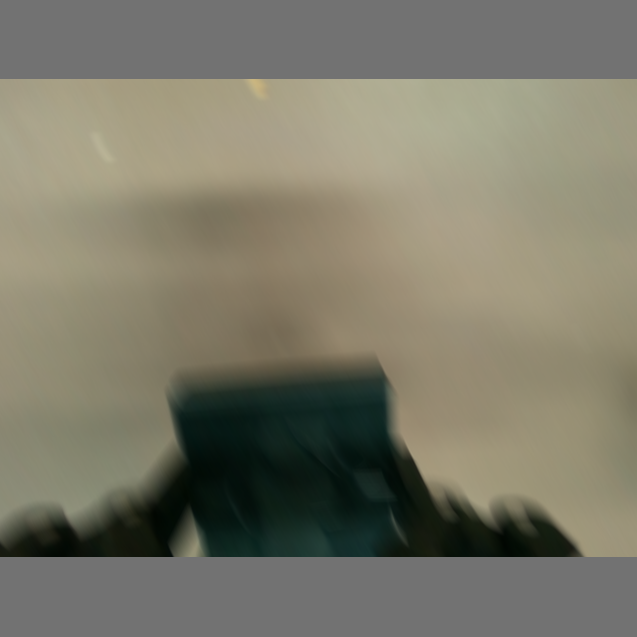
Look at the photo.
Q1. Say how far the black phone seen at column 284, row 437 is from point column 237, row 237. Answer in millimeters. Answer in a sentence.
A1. My estimate is 117 mm.

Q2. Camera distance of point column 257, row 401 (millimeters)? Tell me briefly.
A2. 124 mm from the camera.

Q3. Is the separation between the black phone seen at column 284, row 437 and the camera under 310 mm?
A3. Yes.

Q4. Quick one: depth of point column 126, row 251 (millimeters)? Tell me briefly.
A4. About 209 mm.

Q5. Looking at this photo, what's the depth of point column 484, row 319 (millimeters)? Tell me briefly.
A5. 215 mm from the camera.

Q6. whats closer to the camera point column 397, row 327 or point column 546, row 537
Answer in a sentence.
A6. Point column 546, row 537 is nearer the lens.

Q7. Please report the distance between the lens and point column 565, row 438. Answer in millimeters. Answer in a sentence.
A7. I'd estimate 241 mm.

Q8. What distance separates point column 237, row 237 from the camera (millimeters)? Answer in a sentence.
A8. Point column 237, row 237 sits about 204 mm away.

